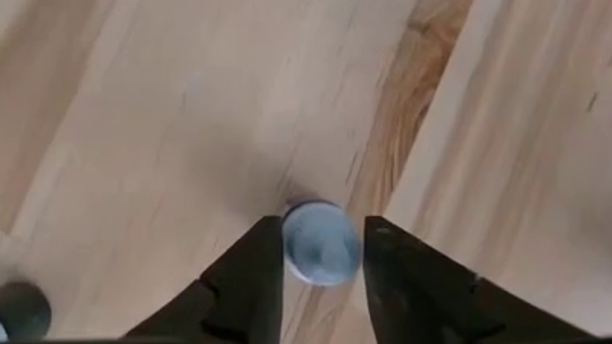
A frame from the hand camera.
Measured point to point, the surface at <329, 93> and the surface at <209, 238> are 2.1 inches apart.
The direct distance between the surface at <216, 22> and the surface at <567, 200> works out to 4.5 inches.
The camera's distance to the surface at <329, 93> comes out to 5.6 inches.
